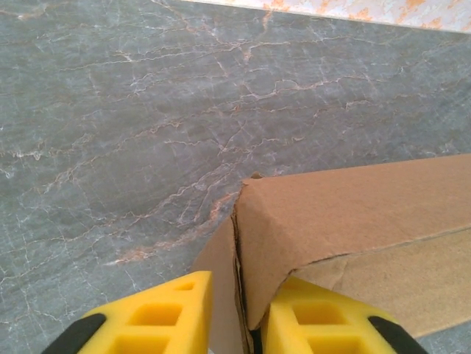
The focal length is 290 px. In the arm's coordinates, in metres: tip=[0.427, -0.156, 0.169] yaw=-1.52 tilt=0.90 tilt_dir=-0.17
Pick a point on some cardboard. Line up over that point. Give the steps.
Cardboard: at (377, 234)
Going straight down, the gripper lands at: (235, 285)
Offset right in the image ≈ 0.029 m
Offset up in the image ≈ 0.010 m
Image right, in the arm's axes = (cos(yaw), sin(yaw)) = (cos(-1.52), sin(-1.52)) = (0.051, -0.999)
Image up, in the arm's axes = (-sin(yaw), cos(yaw)) = (0.999, 0.051)
Move = offset right × image right + offset up × image up = 0.029 × (0.051, -0.999) + 0.010 × (0.999, 0.051) = (0.011, -0.028) m
Goal = tip + move = (0.427, -0.156) + (0.011, -0.028) = (0.438, -0.184) m
Length of the move = √(0.011² + (-0.028)²) = 0.030 m
Already lined up (within 0.02 m)? 0.030 ≥ 0.02, so no
